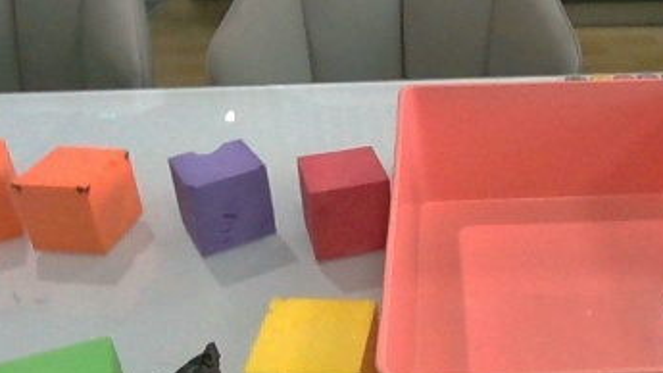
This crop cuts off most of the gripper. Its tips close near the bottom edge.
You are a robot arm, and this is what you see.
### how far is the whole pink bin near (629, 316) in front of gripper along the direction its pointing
That'd be 0.323 m.

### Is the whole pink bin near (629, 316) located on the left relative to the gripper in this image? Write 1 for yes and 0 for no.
0

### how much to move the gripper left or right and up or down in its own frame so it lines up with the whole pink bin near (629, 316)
Shift 0.113 m right and 0.256 m down.

